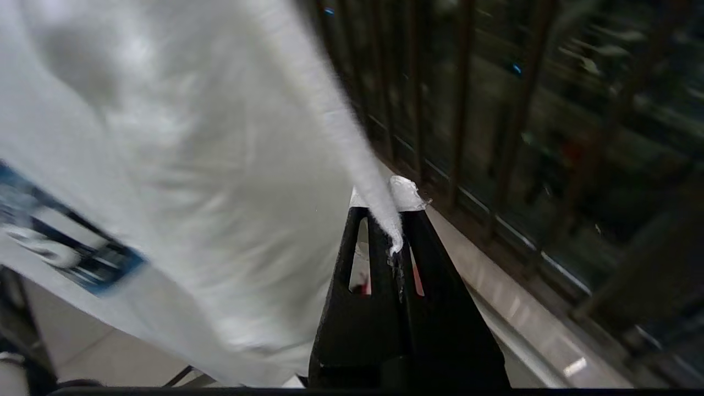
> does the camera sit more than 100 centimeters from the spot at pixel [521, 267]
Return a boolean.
false
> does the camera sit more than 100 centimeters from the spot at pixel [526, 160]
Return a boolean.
false
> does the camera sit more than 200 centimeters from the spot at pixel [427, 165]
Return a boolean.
false
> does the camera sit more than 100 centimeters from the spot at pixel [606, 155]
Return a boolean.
false
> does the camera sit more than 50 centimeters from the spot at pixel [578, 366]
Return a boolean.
true
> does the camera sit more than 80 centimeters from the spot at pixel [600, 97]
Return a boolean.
false
